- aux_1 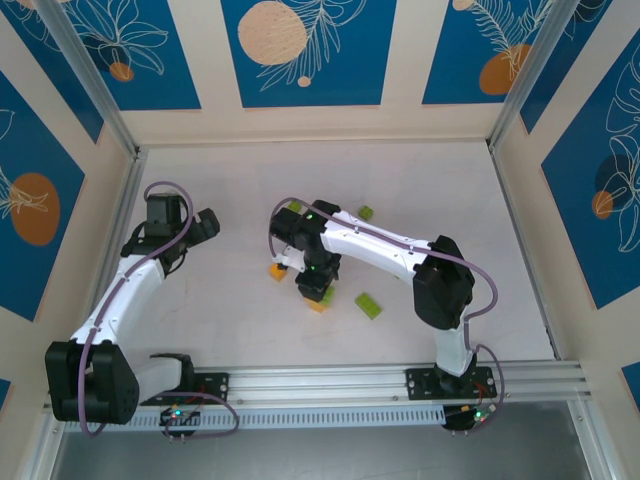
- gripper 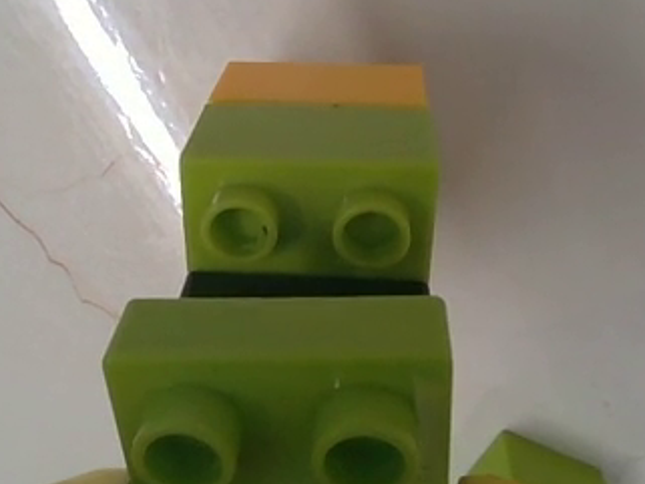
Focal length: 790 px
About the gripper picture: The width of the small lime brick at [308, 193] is 3 cm.
